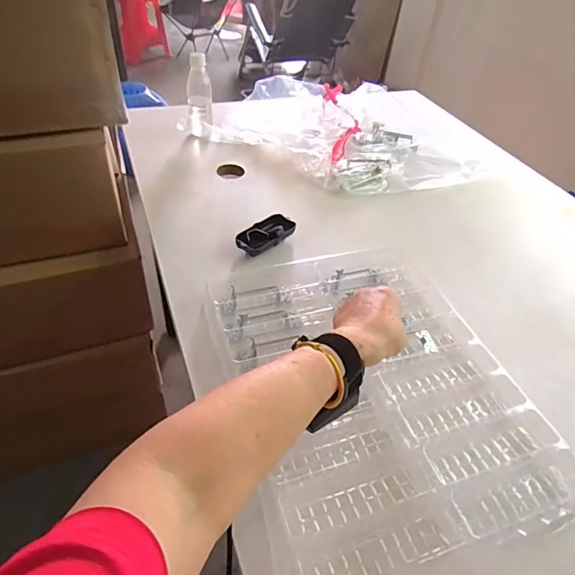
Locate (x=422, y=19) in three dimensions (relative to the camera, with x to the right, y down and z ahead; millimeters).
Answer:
(706, -1395, 2231)

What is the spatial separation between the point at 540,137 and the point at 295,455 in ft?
5.931

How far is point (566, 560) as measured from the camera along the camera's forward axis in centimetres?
41.6

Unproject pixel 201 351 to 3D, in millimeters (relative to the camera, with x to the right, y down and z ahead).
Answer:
(-118, 87, 584)

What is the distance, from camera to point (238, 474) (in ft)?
0.997

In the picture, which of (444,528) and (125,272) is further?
(125,272)

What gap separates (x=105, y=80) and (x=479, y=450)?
0.724 meters

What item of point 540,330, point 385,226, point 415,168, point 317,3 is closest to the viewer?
point 540,330

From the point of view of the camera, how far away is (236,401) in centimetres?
32.0

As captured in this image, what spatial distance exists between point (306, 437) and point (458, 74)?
1.969m

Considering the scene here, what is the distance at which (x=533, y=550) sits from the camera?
415 mm

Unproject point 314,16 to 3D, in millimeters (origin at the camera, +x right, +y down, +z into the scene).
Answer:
(137, -1377, 2179)

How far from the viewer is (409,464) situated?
480 millimetres

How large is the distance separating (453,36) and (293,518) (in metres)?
2.141

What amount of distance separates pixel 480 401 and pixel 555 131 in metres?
1.607

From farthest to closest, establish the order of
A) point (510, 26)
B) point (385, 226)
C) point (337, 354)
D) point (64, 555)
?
point (510, 26), point (385, 226), point (337, 354), point (64, 555)

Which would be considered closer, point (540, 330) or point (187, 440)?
point (187, 440)

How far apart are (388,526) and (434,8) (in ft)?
8.049

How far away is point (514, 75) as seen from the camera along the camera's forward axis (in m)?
1.743

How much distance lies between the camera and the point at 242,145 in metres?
0.988

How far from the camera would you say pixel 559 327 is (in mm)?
688

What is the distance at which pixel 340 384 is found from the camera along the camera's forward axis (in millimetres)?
389

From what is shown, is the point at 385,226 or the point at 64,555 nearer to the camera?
the point at 64,555
